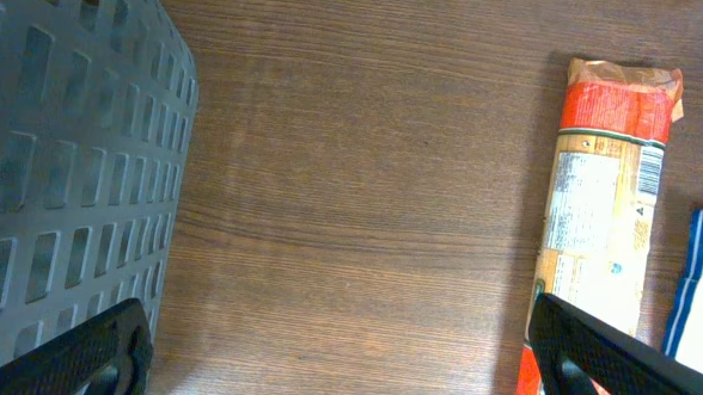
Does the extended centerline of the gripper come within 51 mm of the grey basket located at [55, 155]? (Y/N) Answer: N.
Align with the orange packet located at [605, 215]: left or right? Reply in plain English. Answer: From what I can see, right.
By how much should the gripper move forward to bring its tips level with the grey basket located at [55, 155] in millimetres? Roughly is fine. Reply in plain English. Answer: The grey basket located at [55, 155] is 85 mm ahead.
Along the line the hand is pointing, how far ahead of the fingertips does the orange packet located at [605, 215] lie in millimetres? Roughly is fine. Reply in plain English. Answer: 193 mm ahead.
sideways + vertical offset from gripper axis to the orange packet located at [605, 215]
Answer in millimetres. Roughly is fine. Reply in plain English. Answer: The in-plane displacement from the gripper axis to the orange packet located at [605, 215] amounts to 209 mm to the right and 87 mm down.
